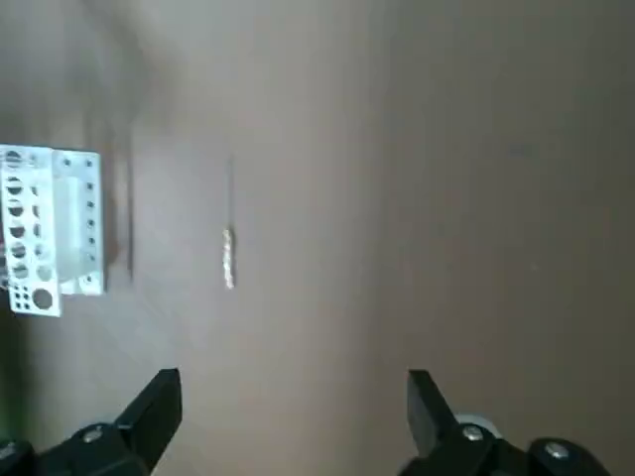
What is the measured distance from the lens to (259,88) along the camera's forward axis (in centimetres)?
53.4

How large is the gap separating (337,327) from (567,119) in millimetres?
425

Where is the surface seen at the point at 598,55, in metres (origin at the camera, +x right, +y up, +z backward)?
(0.357, 0.236, -0.487)

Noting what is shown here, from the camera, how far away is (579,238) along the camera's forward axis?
0.526 metres

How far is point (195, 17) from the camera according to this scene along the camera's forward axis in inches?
20.75

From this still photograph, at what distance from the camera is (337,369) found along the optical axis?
0.593m

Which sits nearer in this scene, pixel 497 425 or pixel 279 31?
pixel 279 31

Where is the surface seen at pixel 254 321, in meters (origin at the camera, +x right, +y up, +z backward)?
(-0.099, -0.127, -0.593)

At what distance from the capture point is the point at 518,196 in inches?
20.65

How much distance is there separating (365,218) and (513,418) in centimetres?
38.0

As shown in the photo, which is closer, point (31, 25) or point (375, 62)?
point (375, 62)

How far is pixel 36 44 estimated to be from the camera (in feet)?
1.820

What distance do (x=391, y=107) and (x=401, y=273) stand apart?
0.233m

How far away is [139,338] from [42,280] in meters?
0.171

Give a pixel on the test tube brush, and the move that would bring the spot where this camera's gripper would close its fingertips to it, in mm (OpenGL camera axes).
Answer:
(228, 253), offset (-127, 34, -423)

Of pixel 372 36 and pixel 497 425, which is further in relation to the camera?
pixel 497 425

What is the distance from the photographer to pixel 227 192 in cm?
56.4

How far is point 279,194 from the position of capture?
556mm
